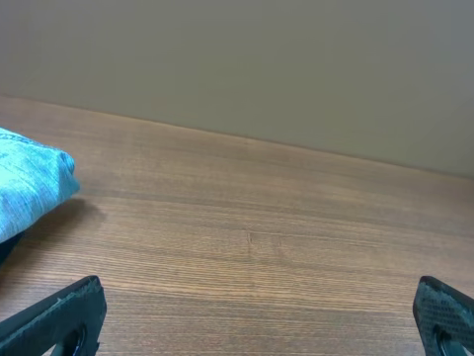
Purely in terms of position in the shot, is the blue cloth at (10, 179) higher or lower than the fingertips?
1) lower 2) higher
2) higher
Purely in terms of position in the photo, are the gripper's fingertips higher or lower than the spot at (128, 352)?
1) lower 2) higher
2) higher
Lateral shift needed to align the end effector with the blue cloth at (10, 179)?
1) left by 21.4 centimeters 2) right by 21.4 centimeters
1) left by 21.4 centimeters
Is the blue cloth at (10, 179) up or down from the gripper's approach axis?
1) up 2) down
2) down
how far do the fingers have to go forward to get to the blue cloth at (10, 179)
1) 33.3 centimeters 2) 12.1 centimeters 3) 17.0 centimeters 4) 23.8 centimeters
3) 17.0 centimeters
